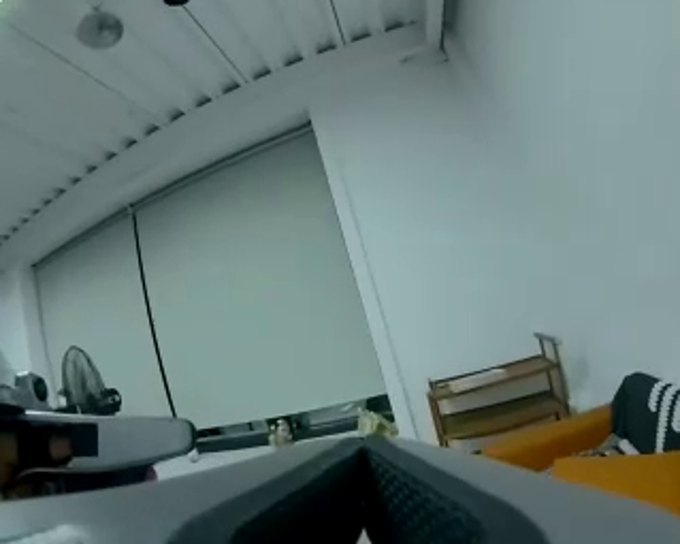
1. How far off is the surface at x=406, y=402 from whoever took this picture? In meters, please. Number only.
1.82
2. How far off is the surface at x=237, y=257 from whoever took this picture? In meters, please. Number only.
2.34
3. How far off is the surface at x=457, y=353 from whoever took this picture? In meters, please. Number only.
1.79
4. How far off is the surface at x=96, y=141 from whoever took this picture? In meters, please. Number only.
2.14
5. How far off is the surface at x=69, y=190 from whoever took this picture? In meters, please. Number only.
2.45
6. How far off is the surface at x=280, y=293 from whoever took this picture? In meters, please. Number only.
2.24
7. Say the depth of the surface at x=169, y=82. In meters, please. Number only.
1.94
